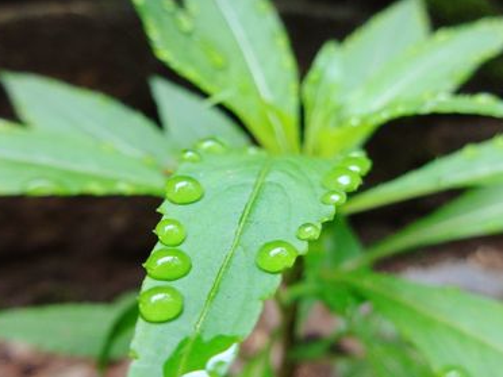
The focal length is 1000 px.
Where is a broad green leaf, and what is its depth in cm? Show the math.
Position in the image: (227, 256)
Edge pixels: (162, 374), (290, 156)
Apparent size = √((290 − 162)² + (374 − 156)²) = 253 px
Real size ≈ 2.5 cm
Distance from the camera = focal length × real size ÷ apparent size = 1000 × 2.5 ÷ 253 = 9.9 cm
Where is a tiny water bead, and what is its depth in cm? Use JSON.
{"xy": [168, 264], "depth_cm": 9.4}
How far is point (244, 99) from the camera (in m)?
0.140
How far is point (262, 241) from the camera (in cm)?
9.7
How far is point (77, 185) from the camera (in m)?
0.132
